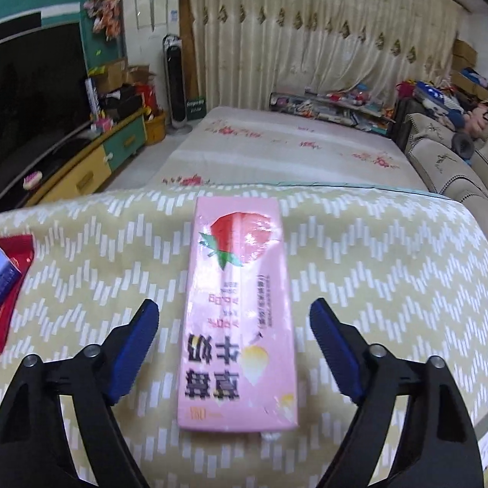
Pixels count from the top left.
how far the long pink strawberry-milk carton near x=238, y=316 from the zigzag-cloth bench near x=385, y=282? About 13.0 centimeters.
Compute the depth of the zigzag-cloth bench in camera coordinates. About 15.2 centimeters.
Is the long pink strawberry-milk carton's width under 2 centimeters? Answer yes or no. No.
